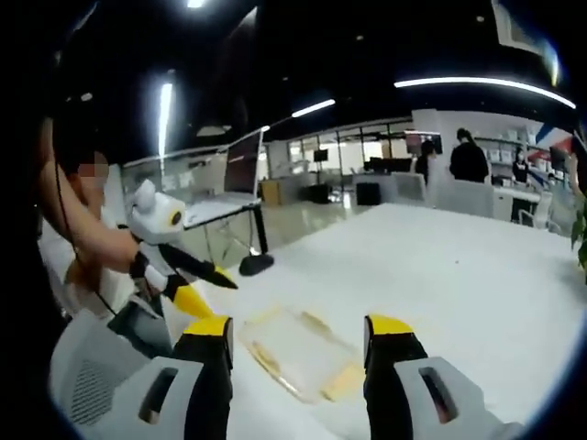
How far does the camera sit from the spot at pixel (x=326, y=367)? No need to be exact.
roughly 21 cm
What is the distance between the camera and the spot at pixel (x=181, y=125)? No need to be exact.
roughly 336 cm
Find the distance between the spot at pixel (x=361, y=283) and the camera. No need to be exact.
roughly 39 cm
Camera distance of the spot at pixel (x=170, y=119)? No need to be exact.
roughly 295 cm
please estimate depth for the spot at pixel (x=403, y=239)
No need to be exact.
roughly 57 cm
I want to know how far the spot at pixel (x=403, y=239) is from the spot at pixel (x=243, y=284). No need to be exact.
roughly 51 cm
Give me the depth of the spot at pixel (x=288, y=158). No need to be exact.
roughly 547 cm
